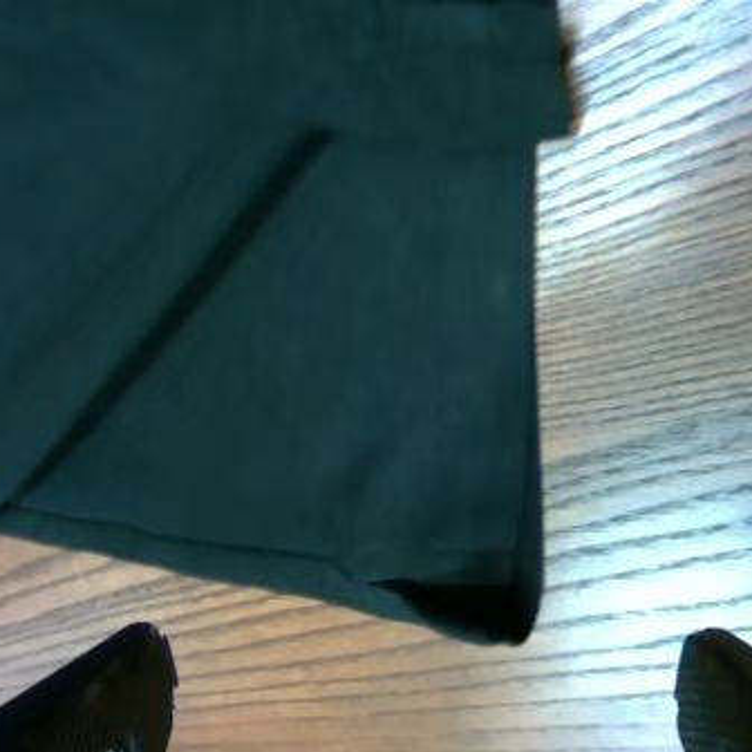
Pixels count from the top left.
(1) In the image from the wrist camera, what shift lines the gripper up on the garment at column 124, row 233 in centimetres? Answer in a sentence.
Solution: Move the gripper 8.7cm to the left and 2.8cm up.
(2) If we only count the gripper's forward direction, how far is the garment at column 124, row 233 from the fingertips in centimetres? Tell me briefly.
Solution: 13.8cm.
